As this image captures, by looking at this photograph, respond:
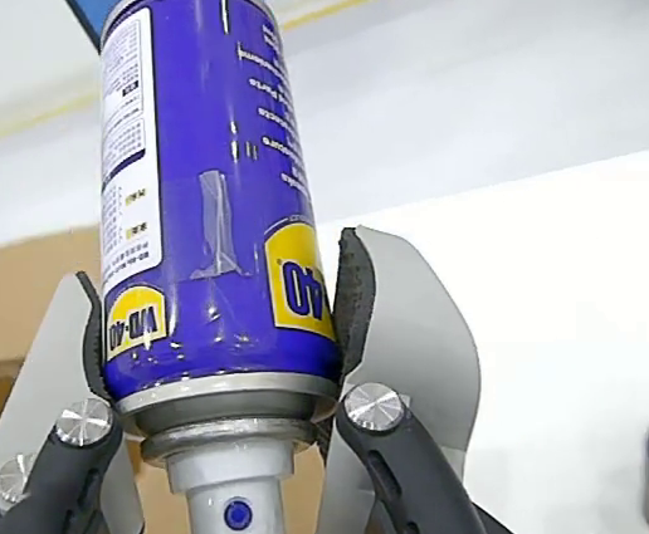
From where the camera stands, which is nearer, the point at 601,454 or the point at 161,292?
the point at 161,292

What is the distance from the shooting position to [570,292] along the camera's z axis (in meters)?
0.482

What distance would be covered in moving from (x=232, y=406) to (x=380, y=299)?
31mm

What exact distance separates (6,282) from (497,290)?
1.292 feet

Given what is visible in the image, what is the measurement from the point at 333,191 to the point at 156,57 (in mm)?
1785

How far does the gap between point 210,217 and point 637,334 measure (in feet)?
1.364

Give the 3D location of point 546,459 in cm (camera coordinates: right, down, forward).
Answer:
(14.0, 12.8, 39.7)

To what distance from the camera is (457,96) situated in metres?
2.024

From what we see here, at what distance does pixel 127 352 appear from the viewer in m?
0.097

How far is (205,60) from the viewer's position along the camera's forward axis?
11.5 centimetres

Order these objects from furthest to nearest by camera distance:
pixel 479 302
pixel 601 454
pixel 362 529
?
pixel 479 302
pixel 601 454
pixel 362 529

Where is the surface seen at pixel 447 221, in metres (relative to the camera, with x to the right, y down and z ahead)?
(0.110, -0.038, 0.585)

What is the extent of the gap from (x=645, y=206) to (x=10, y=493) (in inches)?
21.16

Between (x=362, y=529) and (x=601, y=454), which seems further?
(x=601, y=454)

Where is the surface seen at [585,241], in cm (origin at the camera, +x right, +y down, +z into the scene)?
(21.2, -1.7, 51.1)

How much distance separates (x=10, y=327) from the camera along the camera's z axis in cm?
41.9

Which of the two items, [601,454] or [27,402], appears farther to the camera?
[601,454]

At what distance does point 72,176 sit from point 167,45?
2.814 m

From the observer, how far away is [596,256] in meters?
0.496

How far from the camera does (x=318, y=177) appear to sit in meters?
1.979

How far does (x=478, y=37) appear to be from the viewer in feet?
7.393

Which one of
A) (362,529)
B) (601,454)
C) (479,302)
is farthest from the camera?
(479,302)

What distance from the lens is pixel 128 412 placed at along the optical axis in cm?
9.7
